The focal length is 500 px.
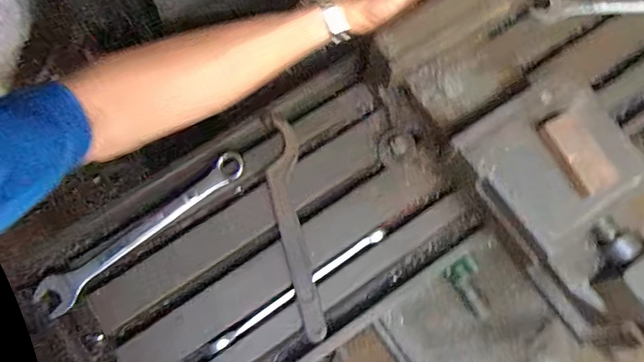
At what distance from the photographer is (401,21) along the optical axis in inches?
19.74

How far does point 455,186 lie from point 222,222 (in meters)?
0.257

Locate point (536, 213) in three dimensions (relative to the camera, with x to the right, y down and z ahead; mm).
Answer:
(188, 29, 440)

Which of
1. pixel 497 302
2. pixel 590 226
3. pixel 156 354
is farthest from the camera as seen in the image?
pixel 497 302

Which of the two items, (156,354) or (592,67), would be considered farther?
(592,67)

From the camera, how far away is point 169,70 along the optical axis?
0.418 m

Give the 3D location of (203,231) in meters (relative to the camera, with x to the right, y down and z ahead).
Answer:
(-0.130, 0.055, 0.547)

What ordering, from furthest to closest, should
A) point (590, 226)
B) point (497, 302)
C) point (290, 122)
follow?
point (497, 302)
point (290, 122)
point (590, 226)

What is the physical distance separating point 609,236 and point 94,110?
44.7 centimetres

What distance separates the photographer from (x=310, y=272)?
529mm

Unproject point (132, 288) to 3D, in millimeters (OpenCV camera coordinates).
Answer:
(-199, 113, 528)

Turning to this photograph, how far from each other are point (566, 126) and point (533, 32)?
0.218 meters

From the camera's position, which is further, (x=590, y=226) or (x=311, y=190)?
(x=311, y=190)

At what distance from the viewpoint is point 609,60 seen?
0.615 meters

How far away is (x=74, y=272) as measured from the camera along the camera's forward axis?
525 millimetres

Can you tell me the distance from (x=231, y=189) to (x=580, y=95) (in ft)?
1.198

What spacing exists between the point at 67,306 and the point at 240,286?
17.4cm

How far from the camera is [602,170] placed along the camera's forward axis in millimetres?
442

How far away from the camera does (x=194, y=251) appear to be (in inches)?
21.35

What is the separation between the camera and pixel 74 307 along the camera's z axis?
0.513m

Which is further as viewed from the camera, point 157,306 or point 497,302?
point 497,302

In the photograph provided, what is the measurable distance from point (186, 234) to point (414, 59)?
0.300 metres

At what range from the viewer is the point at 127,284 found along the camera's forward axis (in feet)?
1.736
